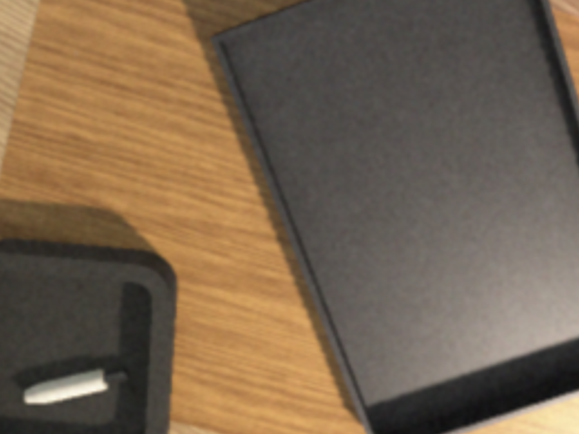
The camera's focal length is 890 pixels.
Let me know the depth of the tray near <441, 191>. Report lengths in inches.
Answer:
14.8
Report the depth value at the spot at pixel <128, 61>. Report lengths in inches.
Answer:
14.4
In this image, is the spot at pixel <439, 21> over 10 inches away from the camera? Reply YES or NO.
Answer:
YES.
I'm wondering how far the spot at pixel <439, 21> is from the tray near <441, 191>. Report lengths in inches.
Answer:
2.8
